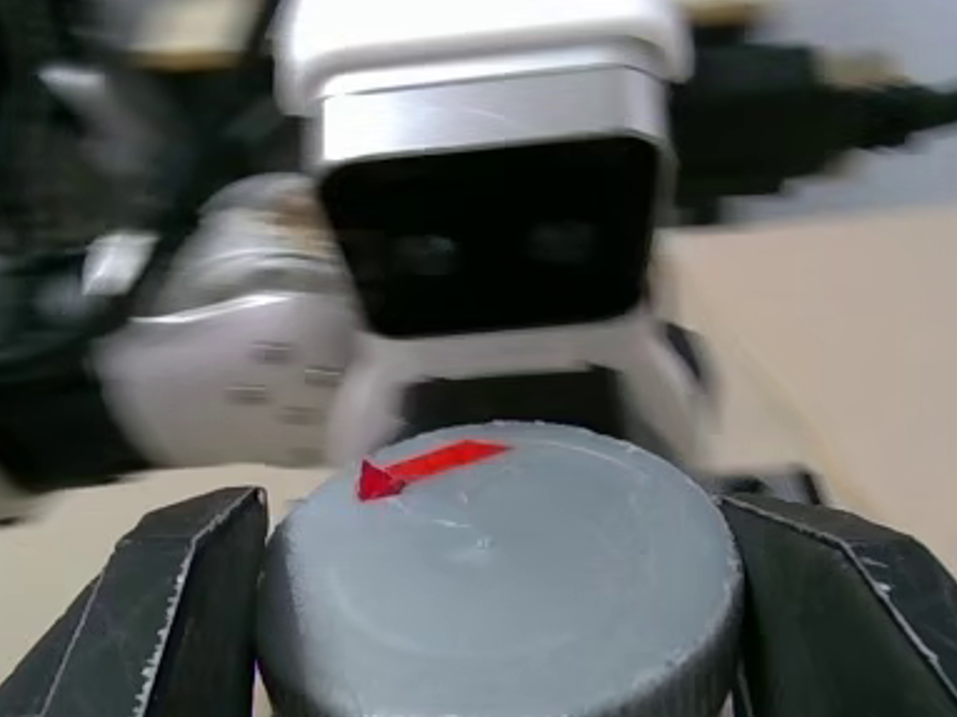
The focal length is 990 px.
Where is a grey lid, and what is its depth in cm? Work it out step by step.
Location: (505, 633)
Edges: (261, 615), (738, 615)
Apparent size = 738 - 261 = 477 px
Real size ~ 4.3 cm
Distance from the camera = focal length * real size / apparent size = 990 * 4.3 / 477 = 8.9 cm
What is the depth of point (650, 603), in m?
0.088
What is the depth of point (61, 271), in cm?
22.9
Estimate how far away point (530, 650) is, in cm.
8.4
